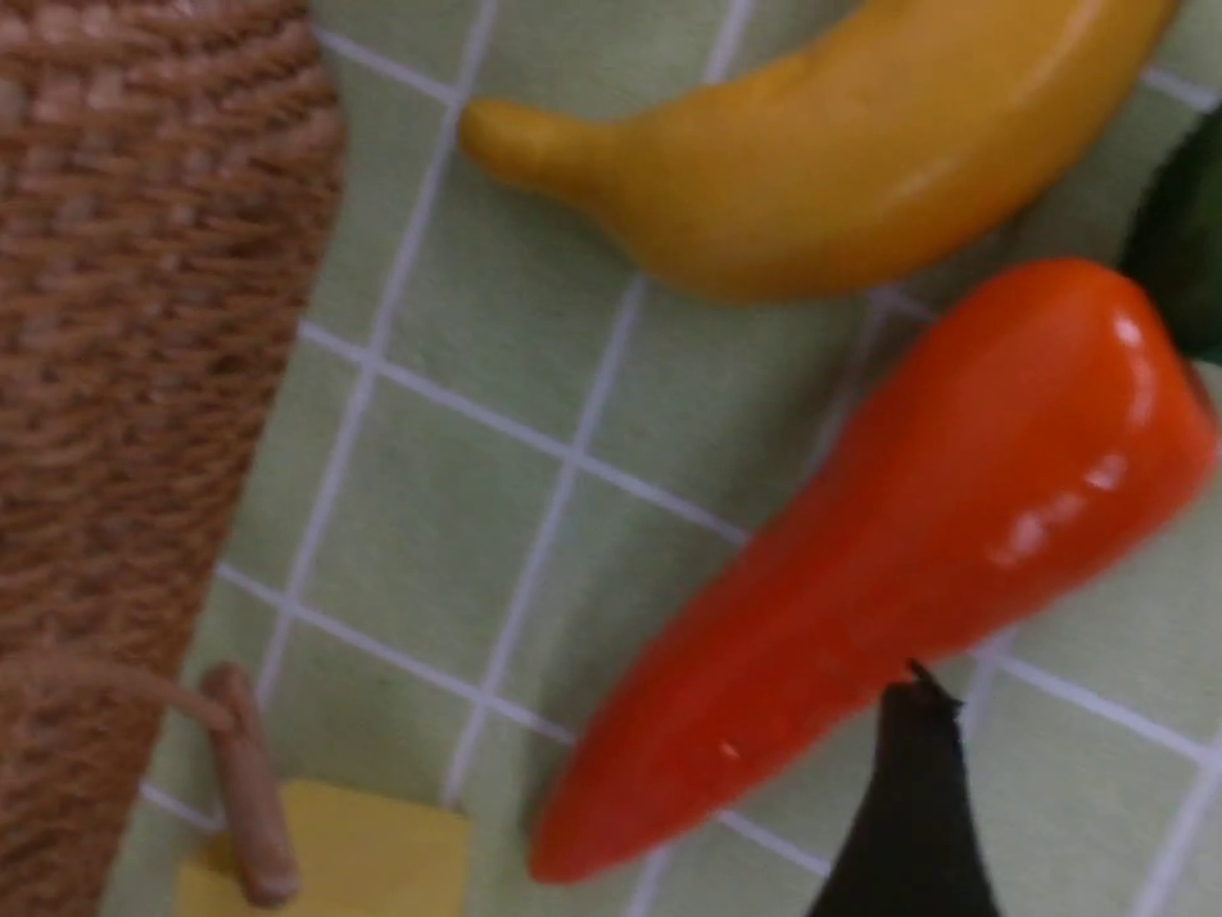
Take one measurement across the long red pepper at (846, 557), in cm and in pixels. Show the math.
Actual span ≈ 10.3 cm
Endpoints: (587, 731), (1170, 342)
Span in pixels = √((1170 - 587)² + (731 - 342)²) = 701 px
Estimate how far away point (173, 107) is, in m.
0.145
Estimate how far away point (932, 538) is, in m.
0.150
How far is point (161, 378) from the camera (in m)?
0.160
